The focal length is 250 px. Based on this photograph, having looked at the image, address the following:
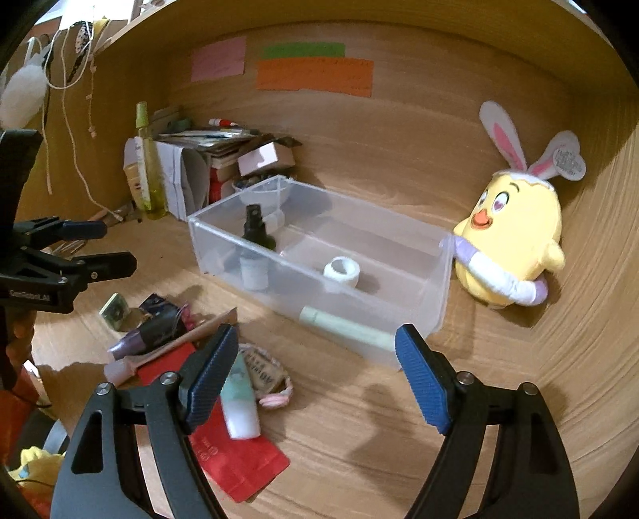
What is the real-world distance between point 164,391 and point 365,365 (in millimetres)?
178

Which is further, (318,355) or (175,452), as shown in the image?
(318,355)

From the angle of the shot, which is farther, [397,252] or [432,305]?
[397,252]

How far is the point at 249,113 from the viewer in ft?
1.267

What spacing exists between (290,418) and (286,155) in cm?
37.1

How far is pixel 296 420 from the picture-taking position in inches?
6.29

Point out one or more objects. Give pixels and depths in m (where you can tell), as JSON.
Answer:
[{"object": "dark spray bottle", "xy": [256, 230], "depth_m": 0.222}, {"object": "plush chick", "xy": [515, 244], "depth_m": 0.196}, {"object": "pale green tube", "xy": [346, 329], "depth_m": 0.203}, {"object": "clear plastic bin", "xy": [320, 256]}, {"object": "white tape roll", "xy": [342, 272], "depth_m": 0.274}]

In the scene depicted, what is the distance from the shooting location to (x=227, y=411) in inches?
5.47

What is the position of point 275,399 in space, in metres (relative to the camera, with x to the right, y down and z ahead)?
(-0.029, 0.097, 0.159)

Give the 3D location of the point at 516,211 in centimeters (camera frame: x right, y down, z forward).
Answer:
(21.7, -5.8, 19.5)

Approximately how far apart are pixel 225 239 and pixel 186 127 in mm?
396

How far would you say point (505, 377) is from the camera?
18.5 centimetres

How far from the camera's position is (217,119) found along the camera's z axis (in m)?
0.402

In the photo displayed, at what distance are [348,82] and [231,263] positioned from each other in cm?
31.4

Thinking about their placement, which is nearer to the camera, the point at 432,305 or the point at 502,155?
the point at 432,305

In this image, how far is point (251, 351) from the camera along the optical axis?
195 millimetres

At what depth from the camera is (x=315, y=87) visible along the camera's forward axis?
0.321 meters

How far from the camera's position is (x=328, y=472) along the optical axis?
12.8 cm
